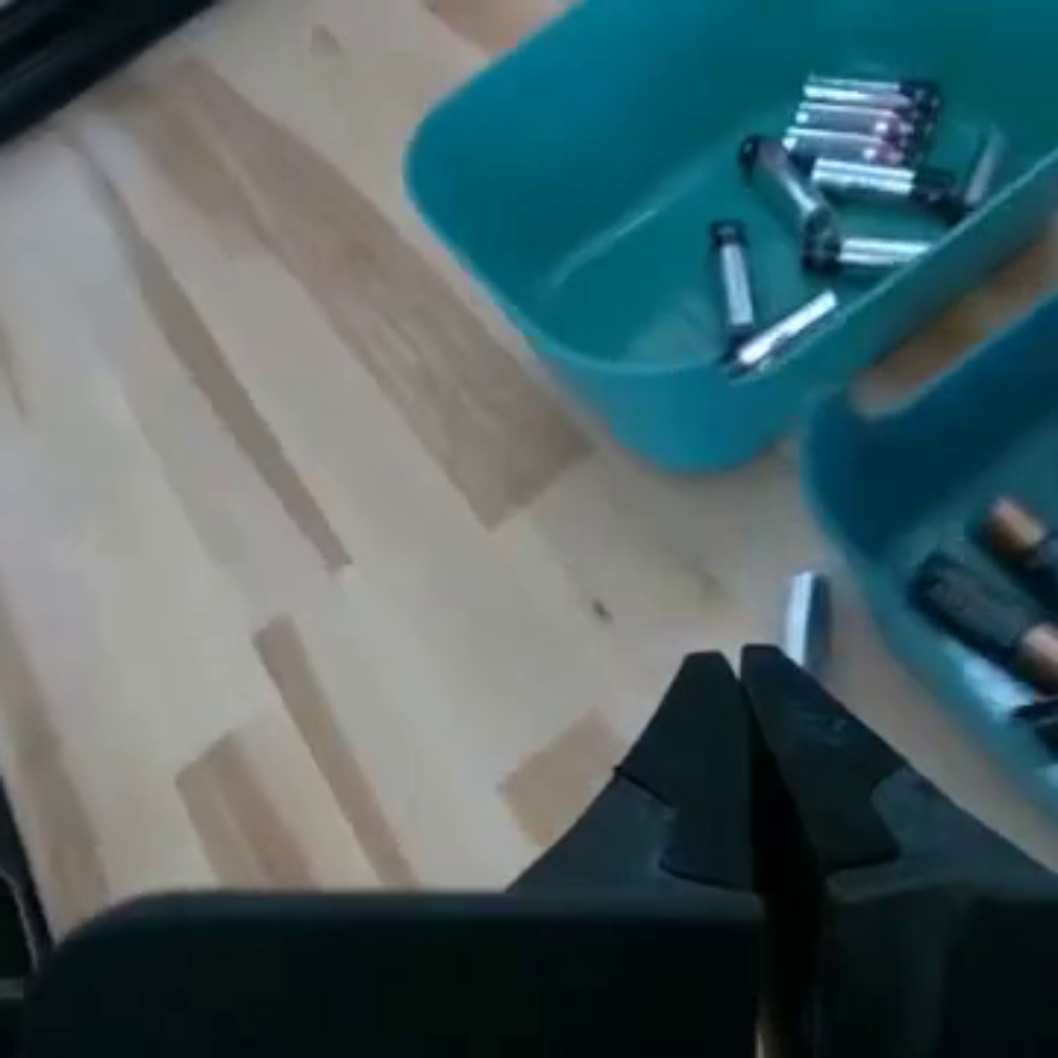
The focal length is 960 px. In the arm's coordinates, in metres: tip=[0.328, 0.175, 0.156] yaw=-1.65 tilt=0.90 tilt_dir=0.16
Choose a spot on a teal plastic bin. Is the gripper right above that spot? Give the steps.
Teal plastic bin: pixel (574, 174)
Spot straight below the gripper: (833, 902)
Offset right in the image ≈ -0.066 m
Offset up in the image ≈ 0.250 m
Image right, in the arm's axes = (cos(yaw), sin(yaw)) = (cos(-1.65), sin(-1.65)) = (-0.079, -0.997)
Image up, in the arm's axes = (-sin(yaw), cos(yaw)) = (0.997, -0.079)
Move = offset right · image right + offset up · image up = -0.066 · (-0.079, -0.997) + 0.250 · (0.997, -0.079) = (0.254, 0.046) m
New position = tip + move = (0.328, 0.175) + (0.254, 0.046) = (0.582, 0.221) m
Length of the move = √(0.254² + 0.046²) = 0.258 m
Lined up (within 0.02 m)? 0.258 ≥ 0.02, so no
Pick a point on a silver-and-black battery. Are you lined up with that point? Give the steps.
Silver-and-black battery: pixel (724, 233)
Spot straight below the gripper: (833, 902)
Offset right in the image ≈ -0.015 m
Offset up in the image ≈ 0.224 m
Image right, in the arm's axes = (cos(yaw), sin(yaw)) = (cos(-1.65), sin(-1.65)) = (-0.079, -0.997)
Image up, in the arm's axes = (-sin(yaw), cos(yaw)) = (0.997, -0.079)
Move = offset right · image right + offset up · image up = -0.015 · (-0.079, -0.997) + 0.224 · (0.997, -0.079) = (0.225, -0.003) m
New position = tip + move = (0.328, 0.175) + (0.225, -0.003) = (0.553, 0.172) m
Length of the move = √(0.225² + (-0.003)²) = 0.225 m
Lined up (within 0.02 m)? 0.225 ≥ 0.02, so no
